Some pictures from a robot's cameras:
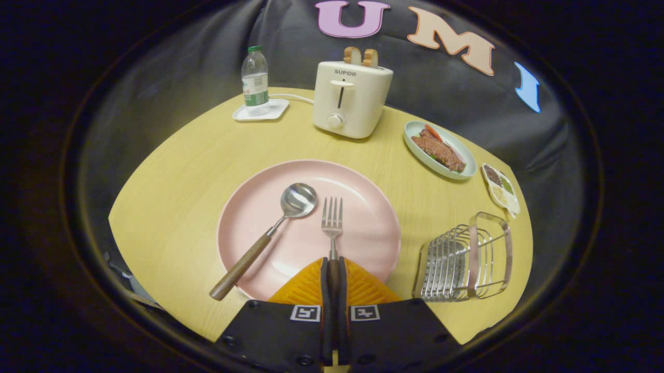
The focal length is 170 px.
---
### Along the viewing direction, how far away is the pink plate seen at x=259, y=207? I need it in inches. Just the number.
8.2

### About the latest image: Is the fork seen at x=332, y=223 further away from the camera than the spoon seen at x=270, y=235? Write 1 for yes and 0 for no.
1

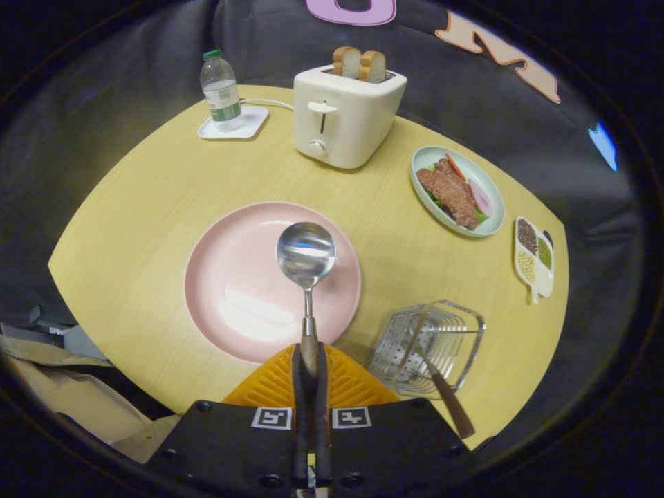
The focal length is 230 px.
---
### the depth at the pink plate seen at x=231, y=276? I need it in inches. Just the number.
10.2

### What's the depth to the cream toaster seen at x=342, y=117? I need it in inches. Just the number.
9.5

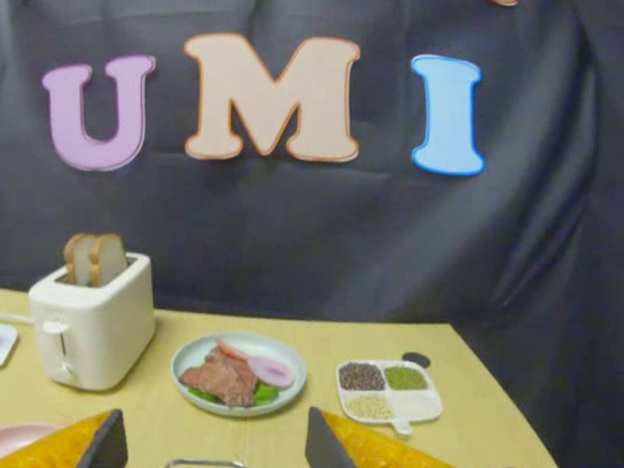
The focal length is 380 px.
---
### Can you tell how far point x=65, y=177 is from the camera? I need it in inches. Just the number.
28.0

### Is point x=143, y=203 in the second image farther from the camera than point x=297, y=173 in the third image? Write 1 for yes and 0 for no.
0

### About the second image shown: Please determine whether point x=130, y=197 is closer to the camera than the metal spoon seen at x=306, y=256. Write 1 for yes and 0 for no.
0

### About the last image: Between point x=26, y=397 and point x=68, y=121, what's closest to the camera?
point x=26, y=397

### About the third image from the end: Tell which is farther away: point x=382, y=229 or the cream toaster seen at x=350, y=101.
cream toaster seen at x=350, y=101

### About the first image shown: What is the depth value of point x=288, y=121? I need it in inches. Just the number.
13.9

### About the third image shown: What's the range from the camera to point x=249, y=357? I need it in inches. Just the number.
21.1

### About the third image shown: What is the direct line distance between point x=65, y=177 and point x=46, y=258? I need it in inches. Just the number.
9.5

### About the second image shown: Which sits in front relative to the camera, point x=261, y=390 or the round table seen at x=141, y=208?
point x=261, y=390

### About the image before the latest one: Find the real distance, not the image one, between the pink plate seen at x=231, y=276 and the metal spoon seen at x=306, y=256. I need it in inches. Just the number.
5.8

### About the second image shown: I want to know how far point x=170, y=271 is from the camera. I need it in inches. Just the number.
10.2

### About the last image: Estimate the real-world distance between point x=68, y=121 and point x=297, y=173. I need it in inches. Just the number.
21.1

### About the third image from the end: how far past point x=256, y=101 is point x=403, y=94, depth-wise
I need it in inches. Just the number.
6.8

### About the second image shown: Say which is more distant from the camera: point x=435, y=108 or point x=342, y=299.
point x=435, y=108

